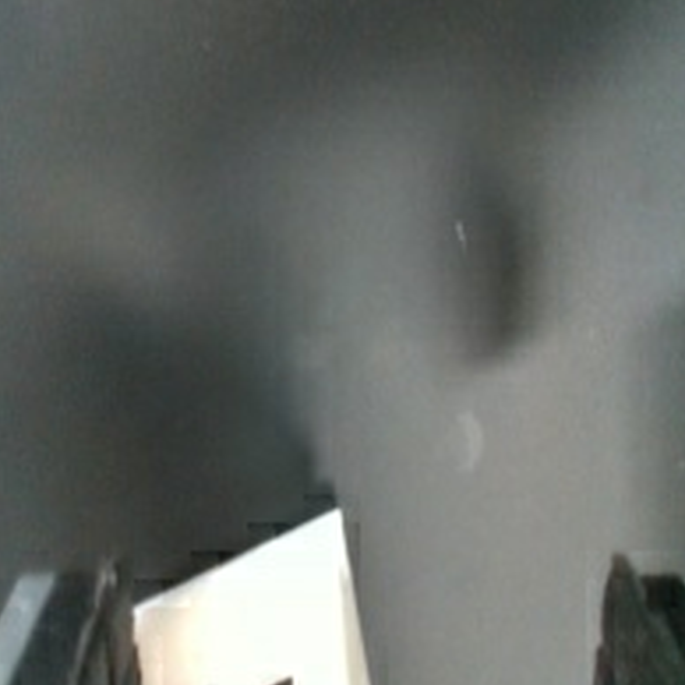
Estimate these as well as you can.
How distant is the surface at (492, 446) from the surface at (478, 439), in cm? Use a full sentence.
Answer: The direct distance between the surface at (478, 439) and the surface at (492, 446) works out to 0.3cm.
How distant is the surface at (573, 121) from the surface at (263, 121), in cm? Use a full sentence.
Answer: The direct distance between the surface at (263, 121) and the surface at (573, 121) works out to 5.0cm.
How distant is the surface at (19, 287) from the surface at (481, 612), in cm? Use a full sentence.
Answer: The direct distance between the surface at (481, 612) and the surface at (19, 287) works out to 9.4cm.
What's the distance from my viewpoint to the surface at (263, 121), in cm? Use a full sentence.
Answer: Along the camera's viewing axis, the surface at (263, 121) is 8.5cm out.
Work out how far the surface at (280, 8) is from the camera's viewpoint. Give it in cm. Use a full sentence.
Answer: The distance between the camera and the surface at (280, 8) comes out to 8.0cm.
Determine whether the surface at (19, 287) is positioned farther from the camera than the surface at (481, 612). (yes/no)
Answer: no
